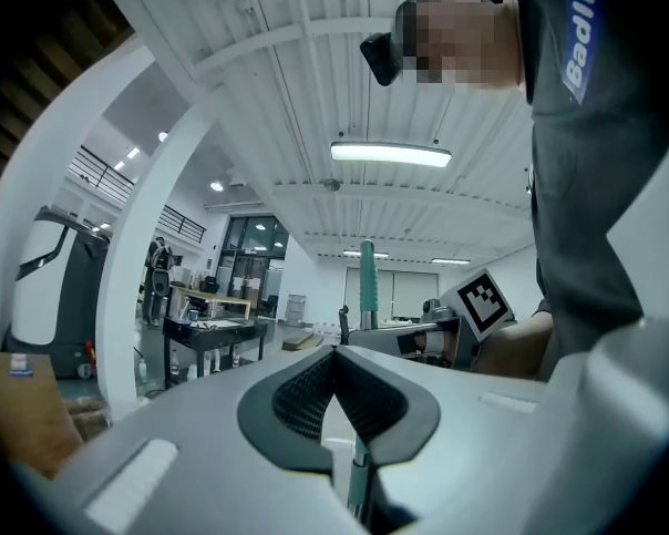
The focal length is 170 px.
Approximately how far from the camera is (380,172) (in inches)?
77.41

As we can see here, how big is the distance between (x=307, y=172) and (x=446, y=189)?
2.010 m

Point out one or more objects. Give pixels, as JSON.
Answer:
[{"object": "greenish shaft", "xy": [358, 480]}]

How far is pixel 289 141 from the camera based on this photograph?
1597mm

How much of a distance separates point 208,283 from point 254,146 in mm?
3314

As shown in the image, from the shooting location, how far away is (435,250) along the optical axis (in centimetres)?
387.6

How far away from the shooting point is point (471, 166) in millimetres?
1531

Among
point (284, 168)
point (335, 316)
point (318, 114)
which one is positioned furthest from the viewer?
point (335, 316)

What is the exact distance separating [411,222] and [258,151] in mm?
2852

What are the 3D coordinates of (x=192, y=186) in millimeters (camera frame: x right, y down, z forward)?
(-5827, -3324, 5187)

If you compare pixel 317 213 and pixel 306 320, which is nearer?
pixel 317 213

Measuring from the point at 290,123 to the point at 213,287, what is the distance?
3874 millimetres

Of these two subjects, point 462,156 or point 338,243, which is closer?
point 462,156

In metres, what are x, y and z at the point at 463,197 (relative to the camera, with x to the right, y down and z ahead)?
(1.947, -1.048, 2.052)

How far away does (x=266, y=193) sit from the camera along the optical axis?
2.212 m

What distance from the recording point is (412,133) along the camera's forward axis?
133.2 cm

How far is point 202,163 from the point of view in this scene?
4.310m

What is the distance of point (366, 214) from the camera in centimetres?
303.3
